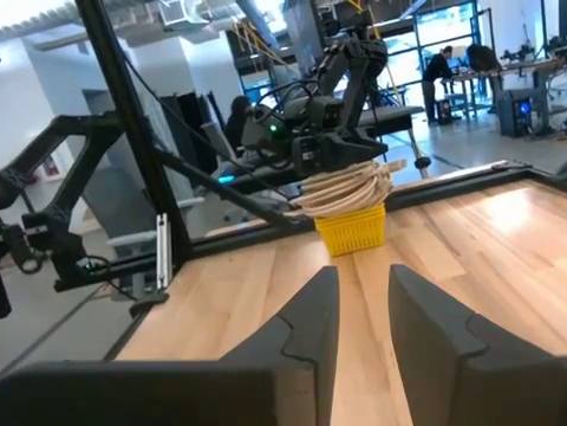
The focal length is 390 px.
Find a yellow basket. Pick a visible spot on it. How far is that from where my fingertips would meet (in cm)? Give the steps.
Where the fingertips would meet: at (365, 281), depth ≈ 10.9 cm
Yellow basket: at (351, 227), depth ≈ 62.0 cm
Ahead = object depth − fingertip depth = 62.0 − 10.9 = 51.1 cm
Right of the fingertips ≈ 2.6 cm
Down from the fingertips ≈ 0.0 cm
Distance = √(ahead² + right² + down²) = √(51.1² + 2.6² + 0.0²) = 51.2 cm
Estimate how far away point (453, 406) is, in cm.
6.6
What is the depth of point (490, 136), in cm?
522.6
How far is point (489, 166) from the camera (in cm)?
88.8
